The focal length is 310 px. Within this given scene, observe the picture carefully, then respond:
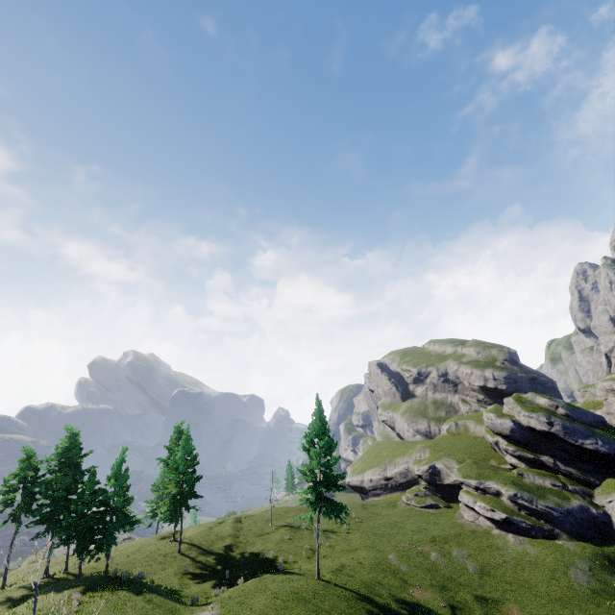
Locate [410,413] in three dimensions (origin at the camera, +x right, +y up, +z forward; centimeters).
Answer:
(2408, -2475, 7169)

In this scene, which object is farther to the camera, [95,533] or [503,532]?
[503,532]

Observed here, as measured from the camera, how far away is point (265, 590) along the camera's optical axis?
24.3 m

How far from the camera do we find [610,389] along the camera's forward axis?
46.7m

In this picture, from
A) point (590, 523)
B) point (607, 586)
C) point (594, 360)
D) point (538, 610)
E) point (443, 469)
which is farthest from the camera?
point (594, 360)

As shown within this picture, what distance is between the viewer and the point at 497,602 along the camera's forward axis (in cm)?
2695

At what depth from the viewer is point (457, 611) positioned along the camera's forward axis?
25.4 metres

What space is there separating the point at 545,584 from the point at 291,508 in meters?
31.4

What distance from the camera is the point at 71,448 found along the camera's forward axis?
108 feet

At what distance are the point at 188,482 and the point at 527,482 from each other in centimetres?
4193

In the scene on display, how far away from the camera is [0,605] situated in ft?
83.7

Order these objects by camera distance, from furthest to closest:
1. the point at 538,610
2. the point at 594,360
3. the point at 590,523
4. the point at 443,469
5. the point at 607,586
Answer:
the point at 594,360, the point at 443,469, the point at 590,523, the point at 607,586, the point at 538,610

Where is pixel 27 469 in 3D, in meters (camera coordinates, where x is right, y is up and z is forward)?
(-28.99, -16.76, 31.83)

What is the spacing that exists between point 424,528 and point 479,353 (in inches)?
1867

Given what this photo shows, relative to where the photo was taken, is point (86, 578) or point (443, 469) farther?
point (443, 469)

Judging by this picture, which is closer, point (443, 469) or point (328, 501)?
point (328, 501)

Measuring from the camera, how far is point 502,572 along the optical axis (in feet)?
99.9

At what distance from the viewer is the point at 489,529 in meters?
36.9

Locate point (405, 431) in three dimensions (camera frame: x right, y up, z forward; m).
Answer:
(22.08, -27.90, 68.94)

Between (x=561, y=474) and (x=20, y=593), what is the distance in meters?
59.5

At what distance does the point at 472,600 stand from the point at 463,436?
105 feet

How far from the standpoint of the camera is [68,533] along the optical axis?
27.8 metres

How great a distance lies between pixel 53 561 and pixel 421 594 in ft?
136
